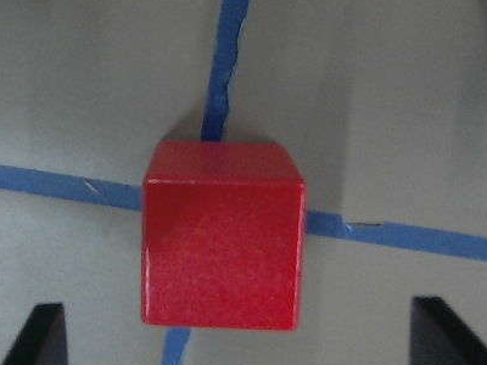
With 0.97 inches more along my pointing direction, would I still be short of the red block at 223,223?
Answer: no
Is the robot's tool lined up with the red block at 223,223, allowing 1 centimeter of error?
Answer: no
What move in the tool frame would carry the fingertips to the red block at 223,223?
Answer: left 0.1 inches, up 0.9 inches, forward 0.4 inches
